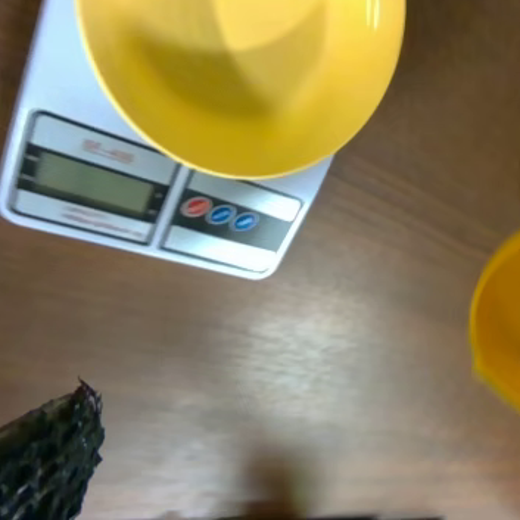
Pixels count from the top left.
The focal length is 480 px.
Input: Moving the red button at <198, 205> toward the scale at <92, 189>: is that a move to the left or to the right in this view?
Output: left
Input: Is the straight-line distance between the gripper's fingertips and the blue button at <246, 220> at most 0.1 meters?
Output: nope
